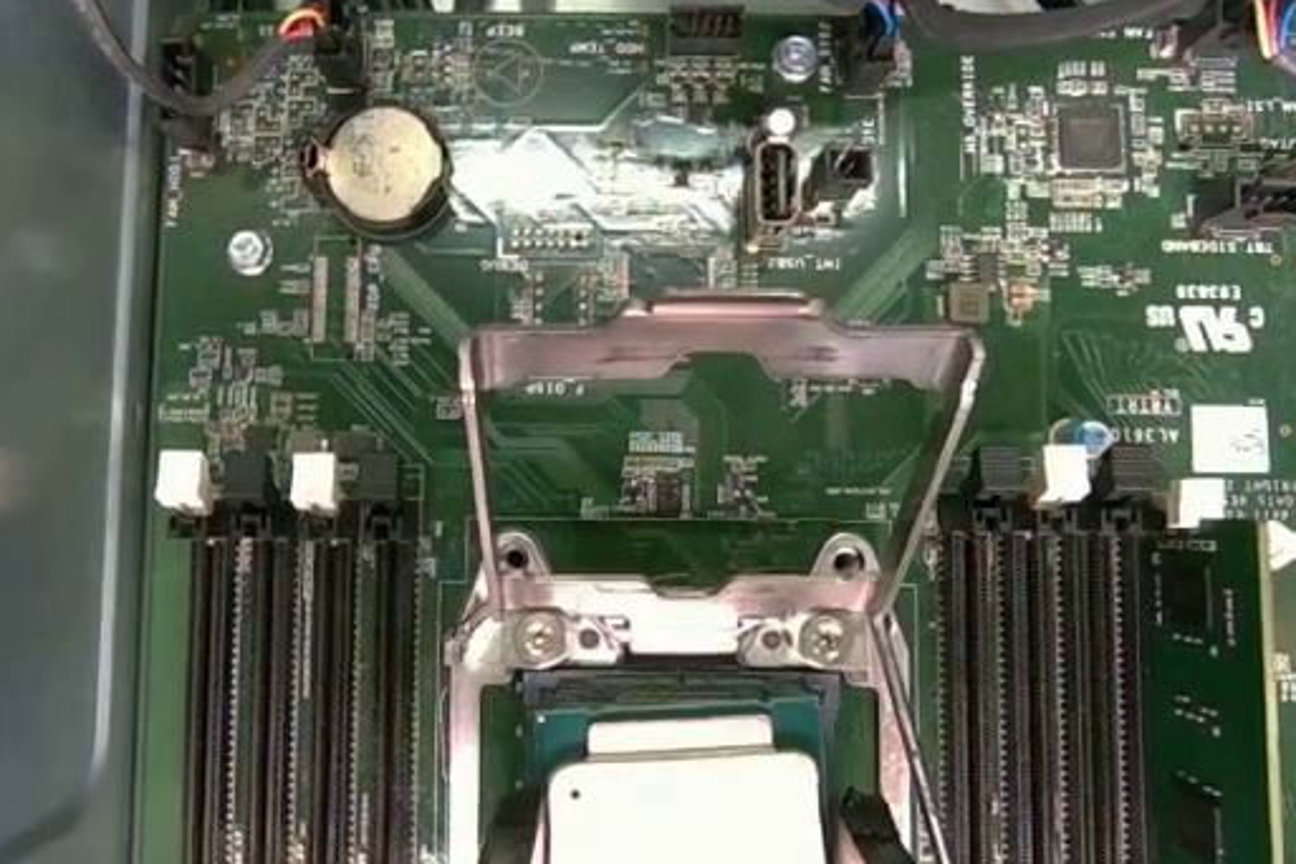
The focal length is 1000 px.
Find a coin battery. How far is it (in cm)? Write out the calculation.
Position in the image: (377, 162)
Endpoints: (334, 119), (436, 221)
Size in the image = √((436 − 334)² + (221 − 119)²) = 144 px
Real size ≈ 2.5 cm
Depth = focal length × real size / size in the image = 1000 × 2.5 / 144 = 17.4 cm
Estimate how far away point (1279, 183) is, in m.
0.16
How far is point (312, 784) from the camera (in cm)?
16.3
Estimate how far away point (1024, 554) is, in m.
0.16
